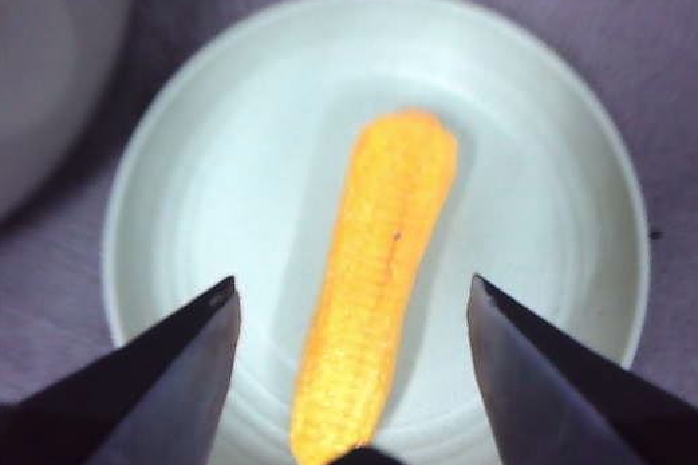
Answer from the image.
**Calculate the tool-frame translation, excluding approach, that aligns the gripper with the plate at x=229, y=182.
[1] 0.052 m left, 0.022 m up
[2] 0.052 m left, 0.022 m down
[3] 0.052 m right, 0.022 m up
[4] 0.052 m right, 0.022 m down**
[2]

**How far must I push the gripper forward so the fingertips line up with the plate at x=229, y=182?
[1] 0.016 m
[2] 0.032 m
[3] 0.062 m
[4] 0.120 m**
[4]

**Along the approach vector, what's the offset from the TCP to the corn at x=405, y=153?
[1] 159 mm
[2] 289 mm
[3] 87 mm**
[3]

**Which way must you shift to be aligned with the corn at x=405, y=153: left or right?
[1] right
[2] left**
[1]

